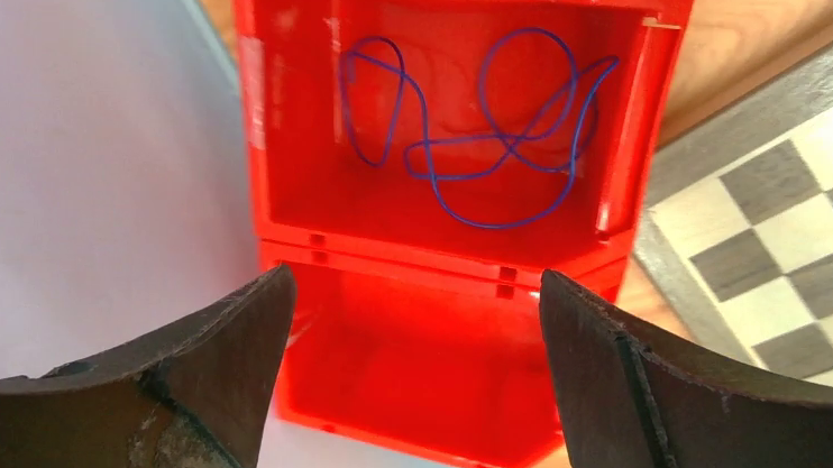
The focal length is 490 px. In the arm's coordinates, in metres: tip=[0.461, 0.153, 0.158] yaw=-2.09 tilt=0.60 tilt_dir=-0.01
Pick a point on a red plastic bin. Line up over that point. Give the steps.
Red plastic bin: at (335, 205)
Where the gripper would land: (492, 169)
Offset right in the picture ≈ -0.072 m
Offset up in the picture ≈ -0.015 m
Picture right, in the arm's axes = (cos(yaw), sin(yaw)) = (cos(-2.09), sin(-2.09)) = (-0.496, -0.868)
Picture up, in the arm's axes = (-sin(yaw), cos(yaw)) = (0.868, -0.496)
Move = offset right * picture right + offset up * picture up = -0.072 * (-0.496, -0.868) + (-0.015) * (0.868, -0.496) = (0.023, 0.070) m
Target = tip + move = (0.461, 0.153) + (0.023, 0.070) = (0.484, 0.223) m
Distance to move = sqrt(0.023^2 + 0.070^2) = 0.074 m
Lined up before moving (within 0.02 m)? 0.074 >= 0.02, so no
